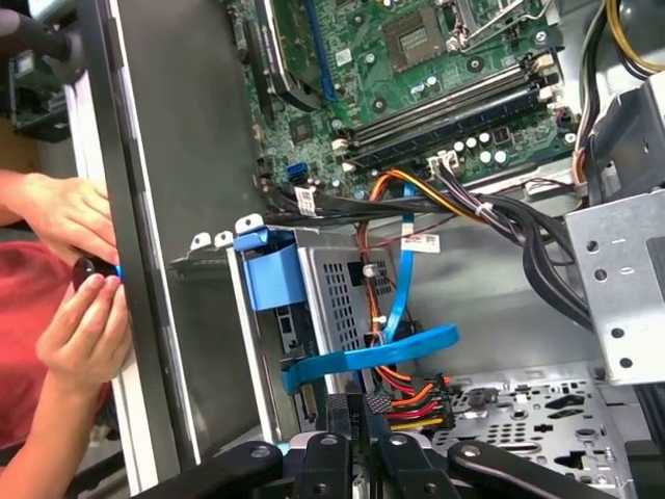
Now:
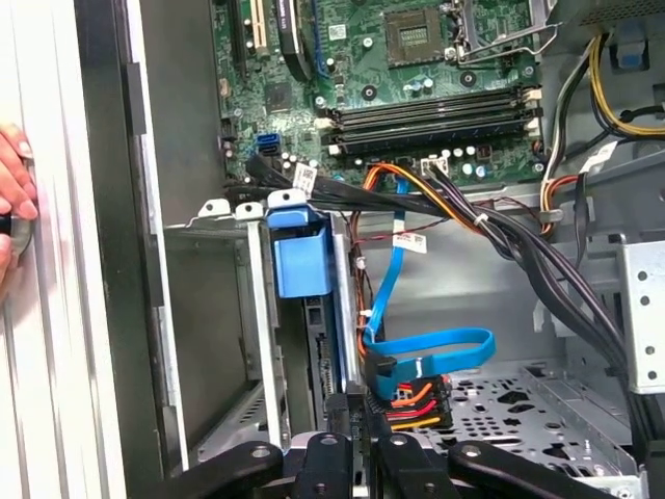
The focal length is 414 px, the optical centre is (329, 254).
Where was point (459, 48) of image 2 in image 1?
[460, 36]
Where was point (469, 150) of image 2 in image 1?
[482, 137]
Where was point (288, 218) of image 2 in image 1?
[248, 241]
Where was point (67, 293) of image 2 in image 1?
hidden
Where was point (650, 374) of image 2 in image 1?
[624, 362]
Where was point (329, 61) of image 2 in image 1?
[336, 86]
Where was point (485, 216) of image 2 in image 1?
[489, 205]
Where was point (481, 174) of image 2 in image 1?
[501, 159]
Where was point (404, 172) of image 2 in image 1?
[406, 175]
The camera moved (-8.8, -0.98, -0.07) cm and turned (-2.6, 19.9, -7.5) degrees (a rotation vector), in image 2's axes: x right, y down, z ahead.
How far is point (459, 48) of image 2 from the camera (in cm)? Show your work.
In image 1: (460, 36)
Lens distortion: small
Corrected for the turn = (460, 36) rotated by (2.6, -19.9, 7.5) degrees = (341, 34)
Parallax in x = 341 - 459 = -118 px
Pixels from centre = 341 - 329 = 12 px
Depth = (focal length * move right - pixels from centre * move ahead) / parallax = (414 * (-8.8) - 12 * (-0.07)) / (-118) = (-3643.2 - (-0.84)) / (-118) = -3642.36 / (-118) = 30.9 cm
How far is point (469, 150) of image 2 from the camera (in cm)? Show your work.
In image 1: (482, 137)
Lens distortion: small
Corrected for the turn = (482, 137) rotated by (2.6, -19.9, 7.5) degrees = (347, 136)
Parallax in x = 347 - 469 = -122 px
Pixels from centre = 347 - 329 = 18 px
Depth = (focal length * move right - pixels from centre * move ahead) / parallax = (414 * (-8.8) - 18 * (-0.07)) / (-122) = (-3643.2 - (-1.26)) / (-122) = -3641.94 / (-122) = 29.9 cm
